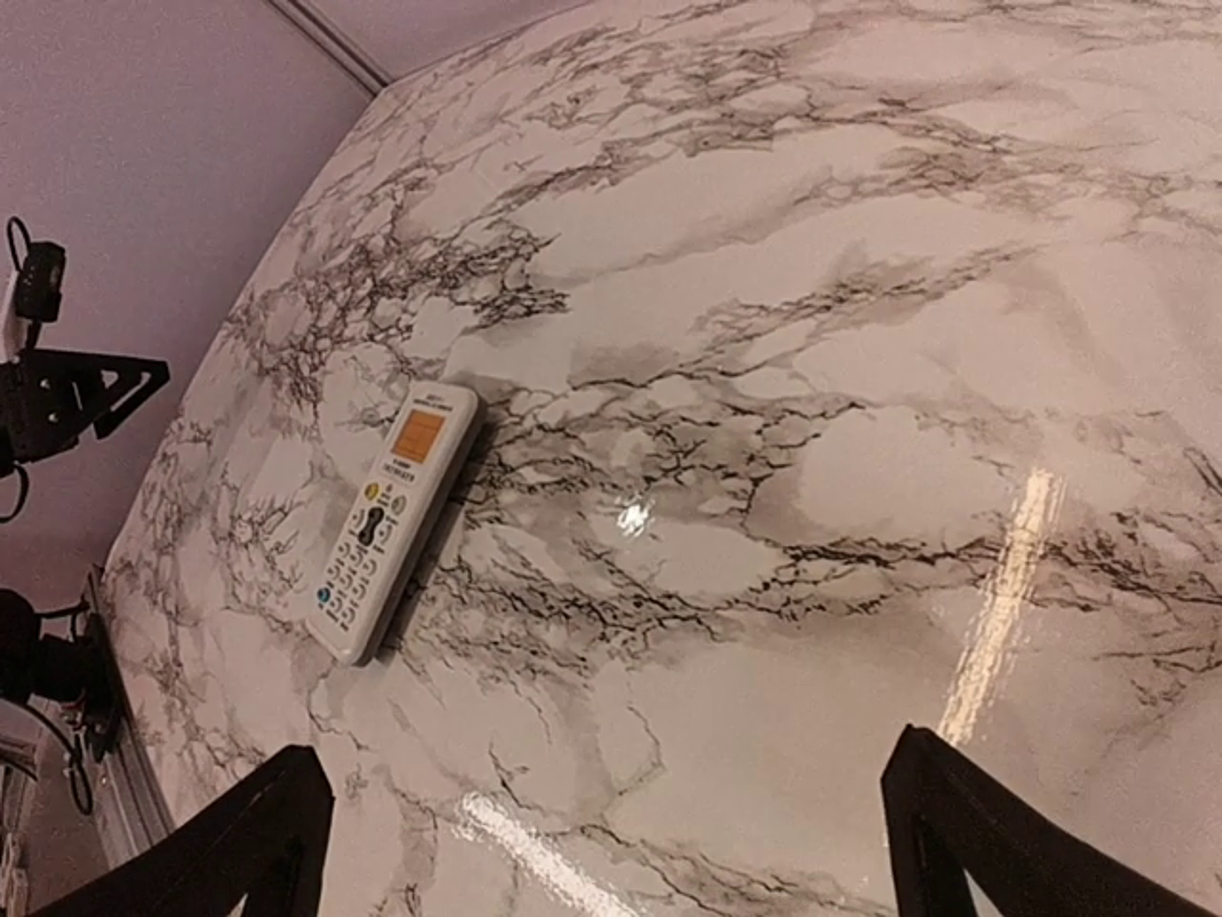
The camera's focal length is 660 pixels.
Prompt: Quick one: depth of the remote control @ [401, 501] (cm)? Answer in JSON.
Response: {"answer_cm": 27.1}

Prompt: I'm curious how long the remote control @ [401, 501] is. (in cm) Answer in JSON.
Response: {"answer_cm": 12.9}

